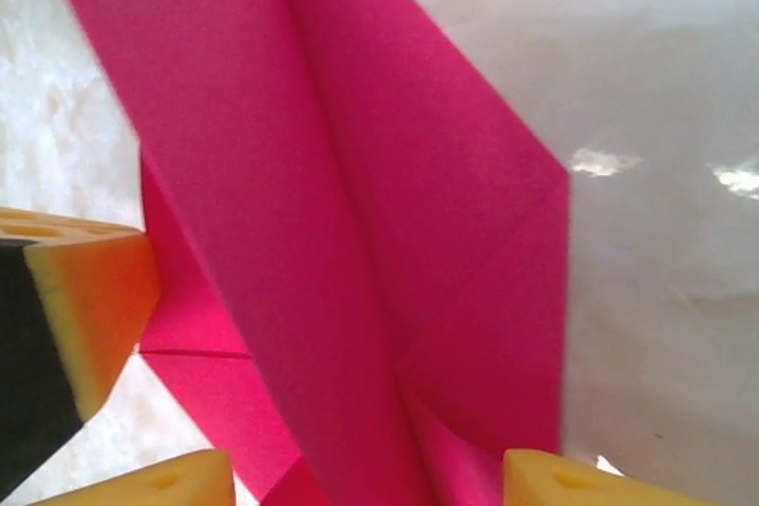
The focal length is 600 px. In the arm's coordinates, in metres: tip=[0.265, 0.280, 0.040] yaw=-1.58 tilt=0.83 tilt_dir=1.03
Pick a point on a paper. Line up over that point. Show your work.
Paper: pixel (366, 206)
Where the gripper would land: (474, 428)
Offset right in the image ~ -0.026 m
Offset up in the image ~ 0.043 m
Image right, in the arm's axes = (cos(yaw), sin(yaw)) = (cos(-1.58), sin(-1.58)) = (-0.009, -1.000)
Image up, in the arm's axes = (-sin(yaw), cos(yaw)) = (1.000, -0.009)
Move = offset right * image right + offset up * image up = -0.026 * (-0.009, -1.000) + 0.043 * (1.000, -0.009) = (0.043, 0.026) m
Goal = tip + move = (0.265, 0.280) + (0.043, 0.026) = (0.308, 0.306) m
Distance to move = sqrt(0.043**2 + 0.026**2) = 0.050 m
Lined up before the move (within 0.02 m)? 0.050 >= 0.02, so no
